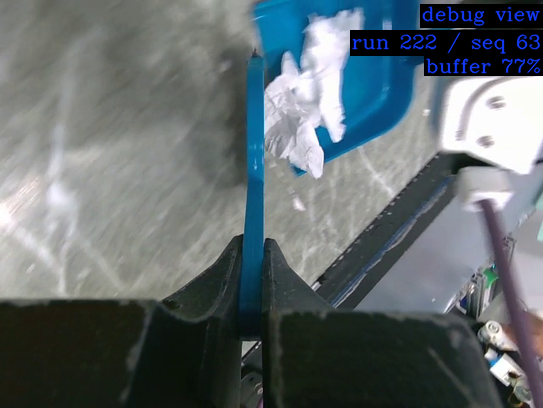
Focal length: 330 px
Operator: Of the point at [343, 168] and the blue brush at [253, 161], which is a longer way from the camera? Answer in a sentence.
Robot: Of the two, the point at [343, 168] and the blue brush at [253, 161], the farther is the point at [343, 168].
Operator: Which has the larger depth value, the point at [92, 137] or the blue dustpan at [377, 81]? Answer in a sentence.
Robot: Of the point at [92, 137] and the blue dustpan at [377, 81], the more distant from the viewpoint is the blue dustpan at [377, 81].
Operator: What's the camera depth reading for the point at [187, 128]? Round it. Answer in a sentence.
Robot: The camera sees the point at [187, 128] at a depth of 8 inches.
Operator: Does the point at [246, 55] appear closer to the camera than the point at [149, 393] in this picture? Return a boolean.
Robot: False
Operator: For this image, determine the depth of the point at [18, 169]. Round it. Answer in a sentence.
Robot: The estimated depth of the point at [18, 169] from the camera is 6 inches.
